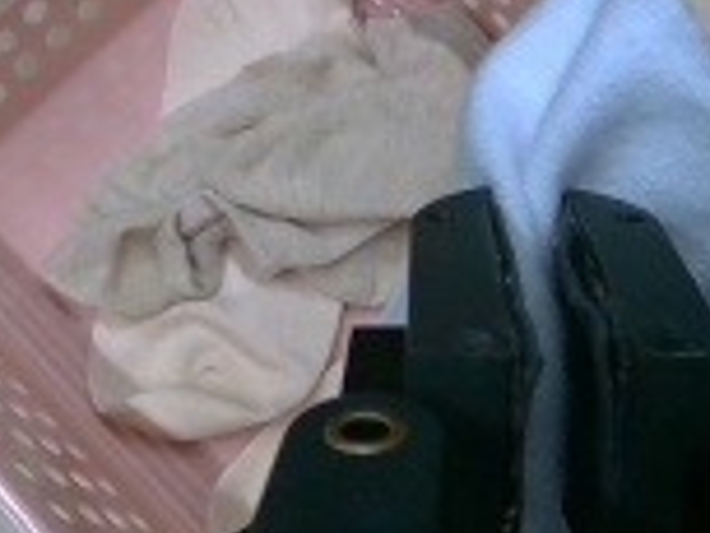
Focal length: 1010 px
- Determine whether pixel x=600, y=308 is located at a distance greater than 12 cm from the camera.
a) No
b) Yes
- a
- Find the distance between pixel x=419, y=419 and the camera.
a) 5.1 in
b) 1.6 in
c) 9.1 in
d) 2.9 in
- d
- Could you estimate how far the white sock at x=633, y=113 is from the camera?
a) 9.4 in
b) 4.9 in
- b
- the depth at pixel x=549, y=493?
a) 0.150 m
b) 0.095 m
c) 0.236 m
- b
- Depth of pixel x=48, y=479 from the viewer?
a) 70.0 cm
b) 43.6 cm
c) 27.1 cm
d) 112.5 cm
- c
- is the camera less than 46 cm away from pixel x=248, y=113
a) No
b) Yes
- b
